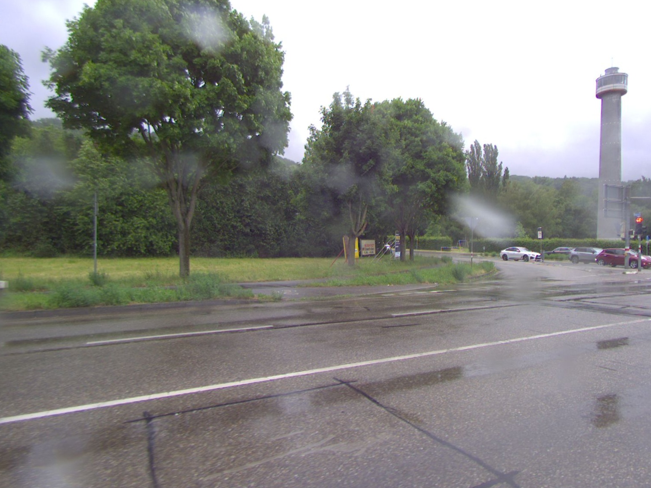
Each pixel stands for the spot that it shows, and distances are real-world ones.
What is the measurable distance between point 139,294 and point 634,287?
3046 cm

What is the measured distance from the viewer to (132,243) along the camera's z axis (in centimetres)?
4117

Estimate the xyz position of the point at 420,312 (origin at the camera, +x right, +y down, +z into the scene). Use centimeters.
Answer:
(214, 147, 938)

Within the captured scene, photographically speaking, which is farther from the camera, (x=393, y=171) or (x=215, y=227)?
(x=215, y=227)

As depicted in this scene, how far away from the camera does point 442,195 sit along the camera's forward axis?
30.5 m

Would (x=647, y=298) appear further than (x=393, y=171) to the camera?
No

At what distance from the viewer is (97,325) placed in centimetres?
995

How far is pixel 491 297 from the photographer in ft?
38.4

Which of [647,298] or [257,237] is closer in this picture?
[647,298]

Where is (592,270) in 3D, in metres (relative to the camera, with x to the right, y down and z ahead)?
(15.61, 1.46, 23.94)

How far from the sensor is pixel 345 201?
22083 millimetres

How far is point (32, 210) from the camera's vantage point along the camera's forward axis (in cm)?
3832

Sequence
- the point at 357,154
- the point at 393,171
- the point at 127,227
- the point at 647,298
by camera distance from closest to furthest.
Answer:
the point at 647,298
the point at 357,154
the point at 393,171
the point at 127,227

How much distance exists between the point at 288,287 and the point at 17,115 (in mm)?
10036

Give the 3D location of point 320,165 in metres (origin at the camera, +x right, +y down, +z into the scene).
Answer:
(-0.21, -3.53, 20.01)

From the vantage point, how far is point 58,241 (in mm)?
39143

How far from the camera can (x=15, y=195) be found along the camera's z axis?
125 ft

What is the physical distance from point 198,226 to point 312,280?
3091 cm

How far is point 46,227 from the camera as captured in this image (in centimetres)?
4136

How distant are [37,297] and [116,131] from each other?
7791mm

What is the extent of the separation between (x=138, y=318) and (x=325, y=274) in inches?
376

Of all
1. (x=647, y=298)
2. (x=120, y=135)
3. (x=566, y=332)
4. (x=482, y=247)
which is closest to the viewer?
(x=566, y=332)

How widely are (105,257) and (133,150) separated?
23006 millimetres
